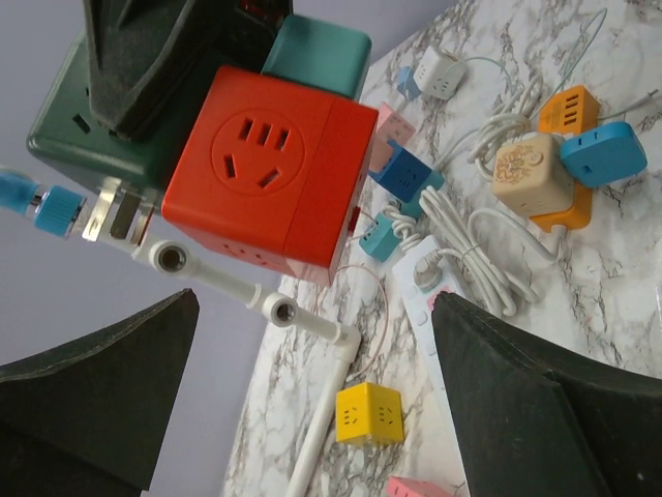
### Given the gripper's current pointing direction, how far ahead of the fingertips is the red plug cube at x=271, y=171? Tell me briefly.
2.7 cm more.

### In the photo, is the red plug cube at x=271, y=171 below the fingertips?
No.

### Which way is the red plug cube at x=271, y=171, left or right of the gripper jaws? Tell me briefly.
Left, I think.

